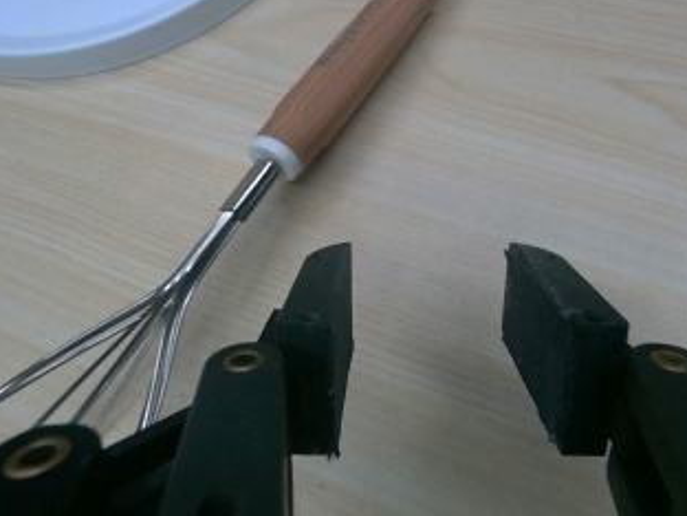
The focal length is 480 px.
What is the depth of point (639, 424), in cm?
6.2
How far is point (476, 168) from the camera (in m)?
0.155
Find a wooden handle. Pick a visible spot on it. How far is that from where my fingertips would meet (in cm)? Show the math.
Where the fingertips would meet: at (426, 278), depth ≈ 11.2 cm
Wooden handle: at (326, 95), depth ≈ 15.0 cm
Forward = object depth − fingertip depth = 15.0 − 11.2 = 3.8 cm
Right of the fingertips ≈ -2.8 cm
Down from the fingertips ≈ -5.5 cm
Distance = √(forward² + right² + down²) = √(3.8² + (-2.8)² + (-5.5)²) = 7.2 cm
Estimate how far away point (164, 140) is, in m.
0.178
